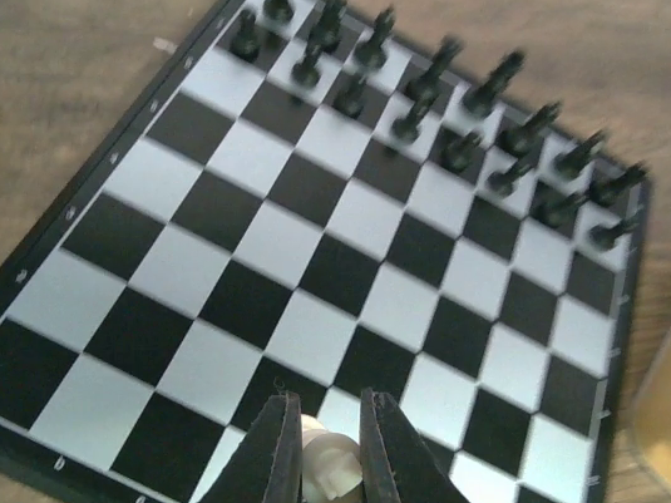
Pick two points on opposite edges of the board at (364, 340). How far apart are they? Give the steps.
Actual span ≈ 27.7 cm
Edge pixels: (69, 183), (606, 470)
Span in the image = sqrt((606 - 69)^2 + (470 - 183)^2) = 609 px
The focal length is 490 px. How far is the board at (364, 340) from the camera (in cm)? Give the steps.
Distance = focal length * actual span / span in the image = 490 * 27.7 / 609 = 22.3 cm
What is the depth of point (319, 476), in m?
0.10
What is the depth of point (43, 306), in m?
0.19
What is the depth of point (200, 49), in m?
0.25
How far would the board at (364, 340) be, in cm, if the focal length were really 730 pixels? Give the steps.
Distance = focal length * actual span / span in the image = 730 * 27.7 / 609 = 33.2 cm
